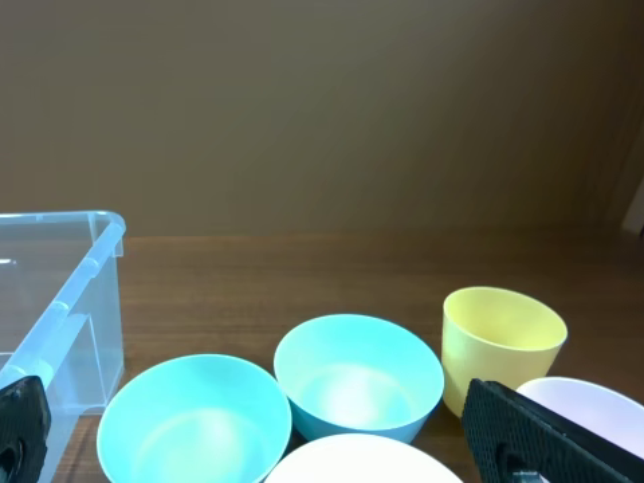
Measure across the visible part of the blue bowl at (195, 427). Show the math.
Physical size ≈ 11.8 cm
Opposite edges: (102, 418), (290, 418)
Size in pixels = 290 − 102 = 188 px
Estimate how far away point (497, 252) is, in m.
0.58
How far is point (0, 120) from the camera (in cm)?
55.5
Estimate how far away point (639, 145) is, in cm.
61.2
